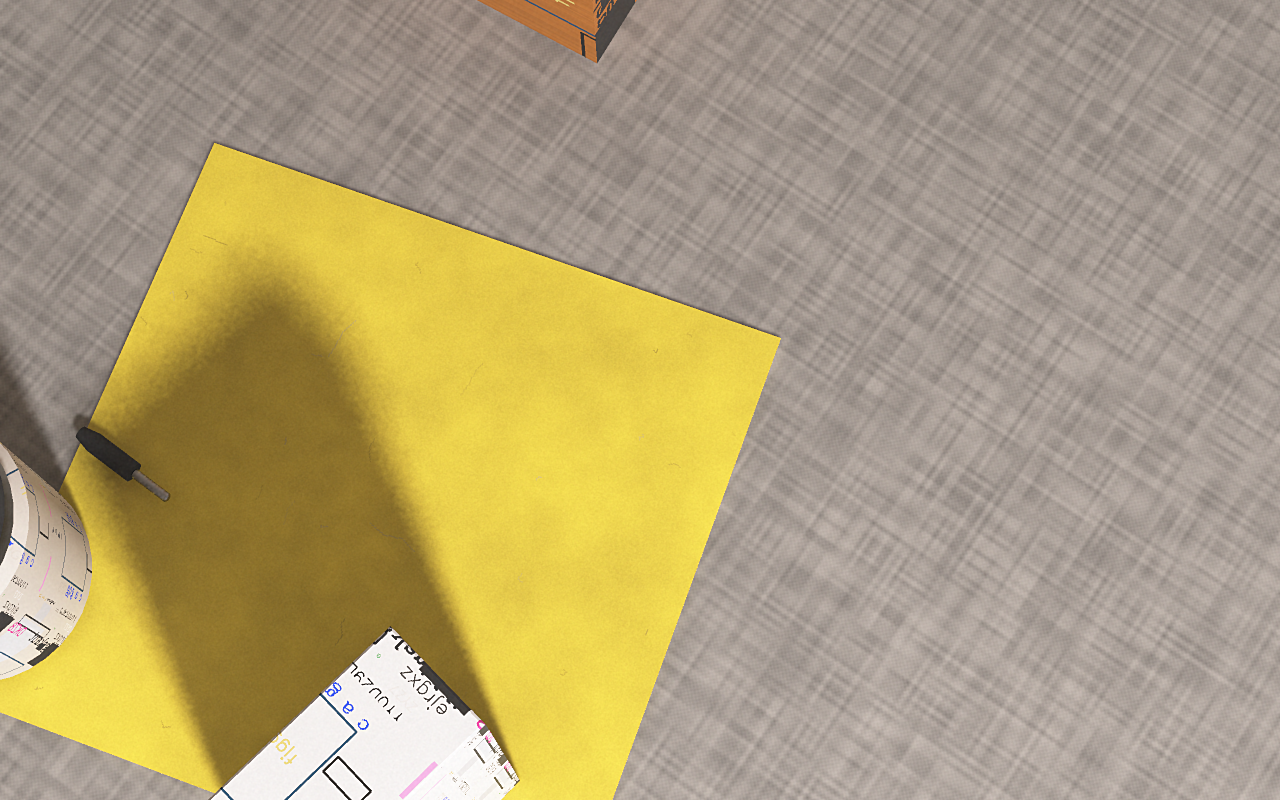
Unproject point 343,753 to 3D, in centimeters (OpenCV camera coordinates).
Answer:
(-9.2, 11.0, 69.3)

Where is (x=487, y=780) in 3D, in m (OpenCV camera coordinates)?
(-0.054, 0.135, 0.791)

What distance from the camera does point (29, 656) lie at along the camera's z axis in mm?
854

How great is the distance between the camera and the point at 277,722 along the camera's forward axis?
86.7 cm

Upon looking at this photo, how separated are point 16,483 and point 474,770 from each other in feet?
0.64

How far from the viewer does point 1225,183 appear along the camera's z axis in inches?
36.35

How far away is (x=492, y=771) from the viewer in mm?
783

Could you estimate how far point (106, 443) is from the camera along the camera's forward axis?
2.918 feet

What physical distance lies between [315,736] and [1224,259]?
0.44 metres

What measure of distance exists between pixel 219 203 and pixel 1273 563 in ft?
1.48

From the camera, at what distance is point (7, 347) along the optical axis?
91.1 cm

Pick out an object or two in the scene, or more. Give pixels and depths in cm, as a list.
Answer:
- plug [118, 460]: 88.7 cm

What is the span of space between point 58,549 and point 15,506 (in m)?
0.04

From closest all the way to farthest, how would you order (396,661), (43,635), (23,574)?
(396,661), (23,574), (43,635)

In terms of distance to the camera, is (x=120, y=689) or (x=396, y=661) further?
(x=120, y=689)

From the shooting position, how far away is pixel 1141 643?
34.35 inches

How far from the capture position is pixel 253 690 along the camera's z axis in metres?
0.87
